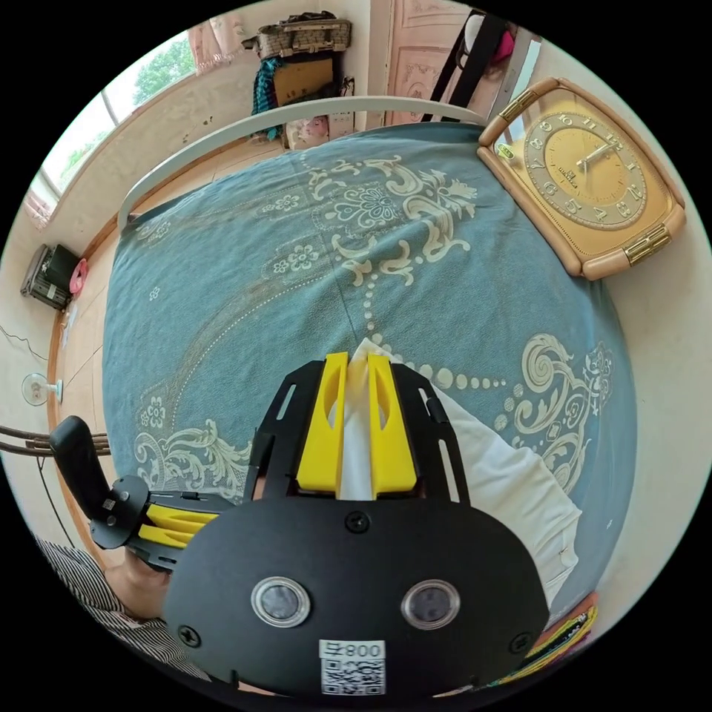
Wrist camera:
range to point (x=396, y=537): 4.2 cm
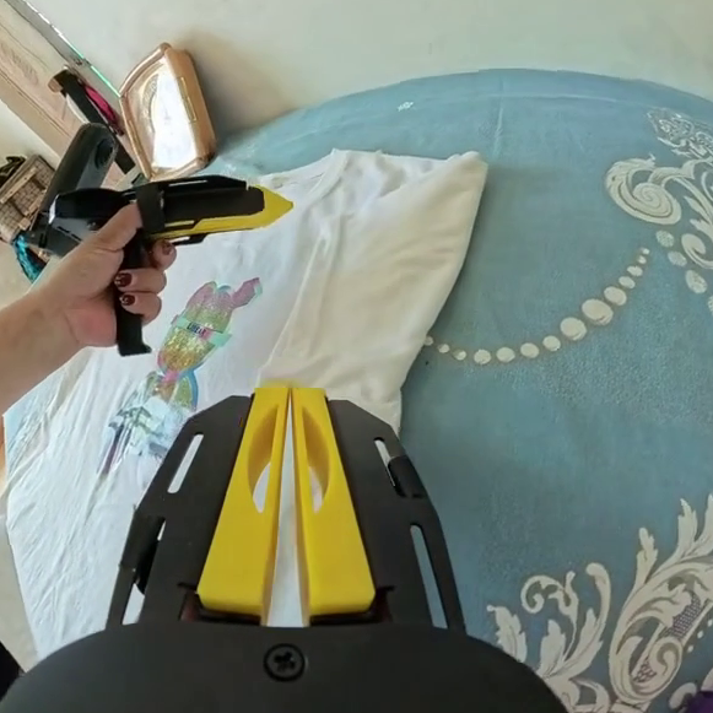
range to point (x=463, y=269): 34.1 cm
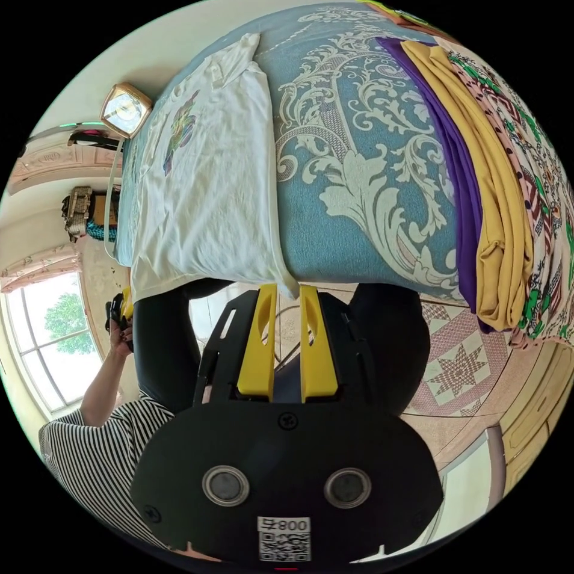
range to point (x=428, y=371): 76.2 cm
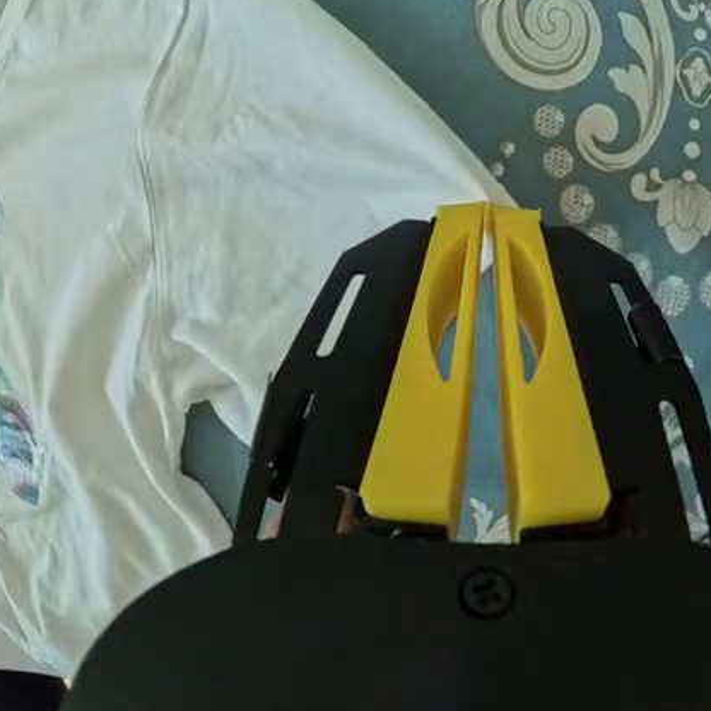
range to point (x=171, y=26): 31.4 cm
